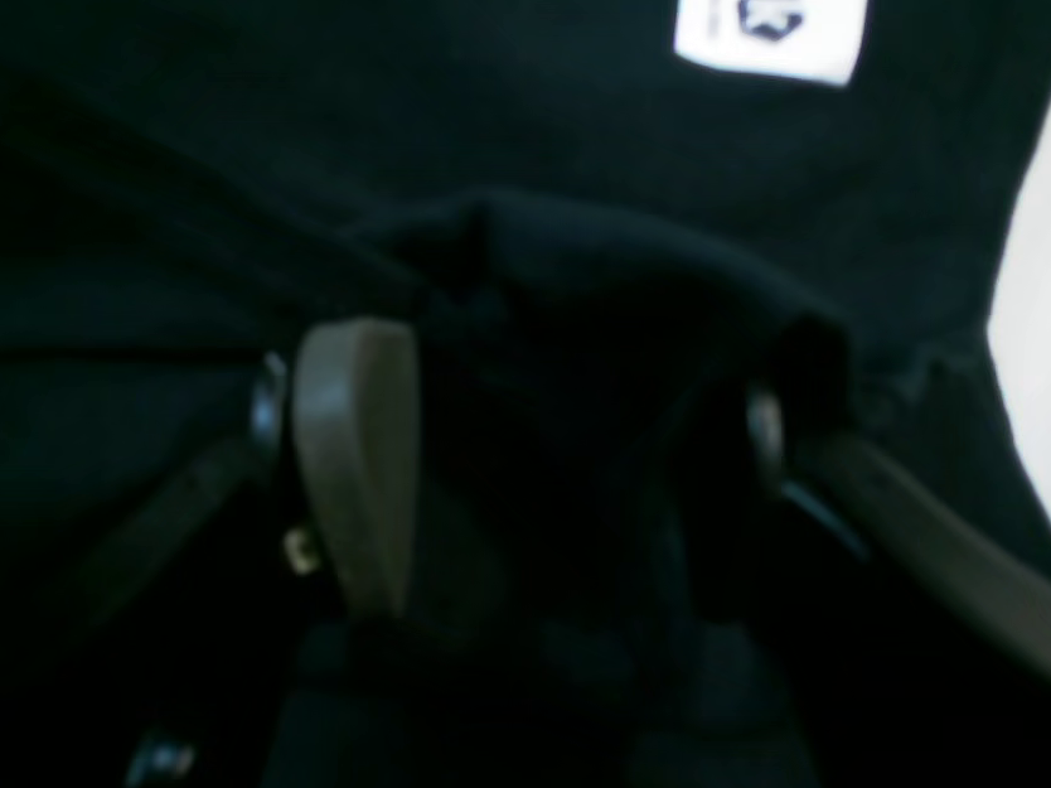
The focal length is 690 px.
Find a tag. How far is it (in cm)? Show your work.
Position in the image: (771, 24)
Edge pixels: (678, 8), (863, 30)
Size in the image = √((863 − 678)² + (30 − 8)²) = 186 px
Actual size ≈ 3.4 cm
Distance from the camera = focal length × actual size / size in the image = 690 × 3.4 / 186 = 12.6 cm
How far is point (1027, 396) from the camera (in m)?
0.142
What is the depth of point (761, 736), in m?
0.114
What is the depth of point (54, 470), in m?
0.111
